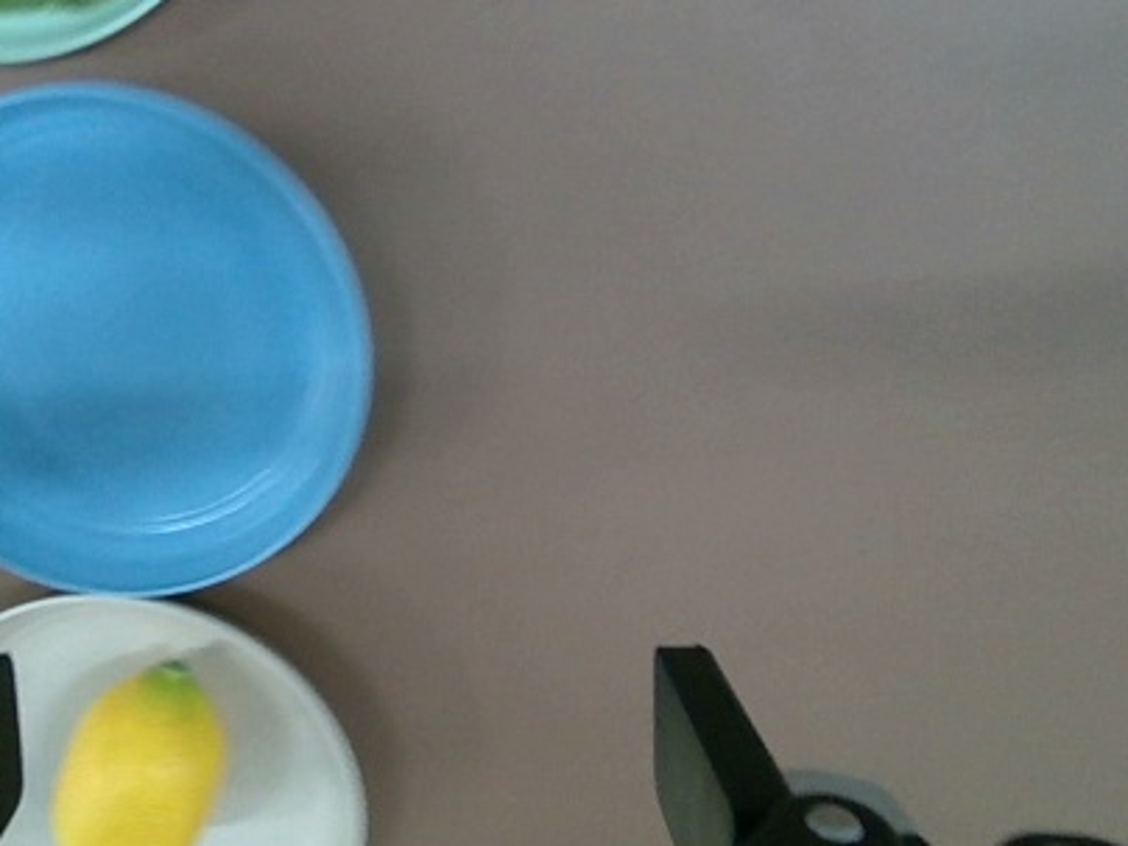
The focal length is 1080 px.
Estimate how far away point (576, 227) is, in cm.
39.1
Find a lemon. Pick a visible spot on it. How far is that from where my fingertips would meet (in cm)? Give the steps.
Where the fingertips would meet: at (340, 665), depth ~ 16.4 cm
Lemon: at (141, 780), depth ~ 39.3 cm
Ahead = object depth - fingertip depth = 39.3 - 16.4 = 22.9 cm
Right of the fingertips ~ -8.8 cm
Down from the fingertips ~ 12.6 cm
Distance = sqrt(ahead**2 + right**2 + down**2) = sqrt(22.9**2 + (-8.8)**2 + 12.6**2) = 27.6 cm
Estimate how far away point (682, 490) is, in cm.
41.4
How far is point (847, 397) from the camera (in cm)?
39.8
